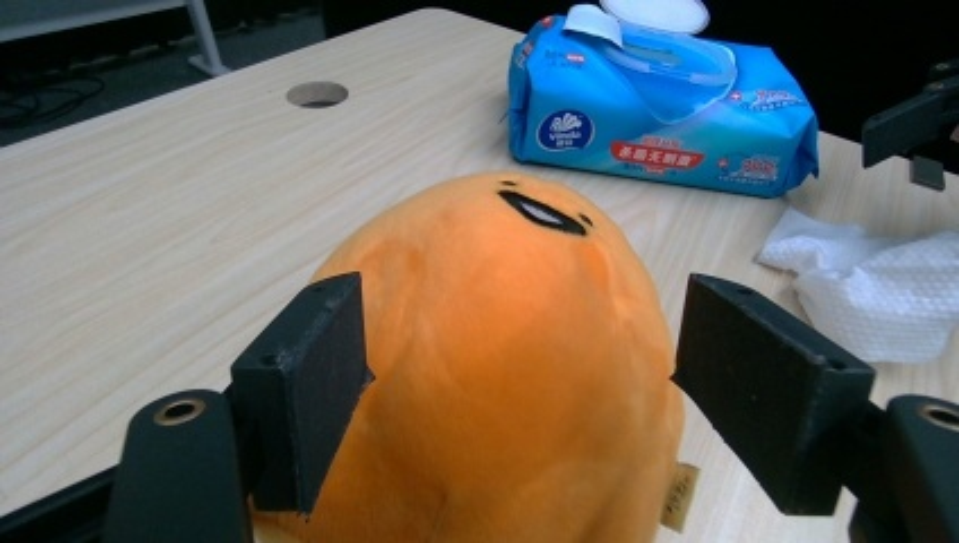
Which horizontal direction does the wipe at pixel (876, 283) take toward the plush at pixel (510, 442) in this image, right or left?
left
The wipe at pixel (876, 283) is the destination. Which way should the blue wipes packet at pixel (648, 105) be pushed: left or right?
right
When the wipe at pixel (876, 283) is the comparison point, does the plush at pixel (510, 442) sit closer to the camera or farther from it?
closer
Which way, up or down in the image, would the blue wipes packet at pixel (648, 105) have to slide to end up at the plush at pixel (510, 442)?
down
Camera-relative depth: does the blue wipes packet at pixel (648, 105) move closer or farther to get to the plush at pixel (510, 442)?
closer
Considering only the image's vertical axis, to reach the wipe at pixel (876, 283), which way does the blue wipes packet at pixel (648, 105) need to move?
down
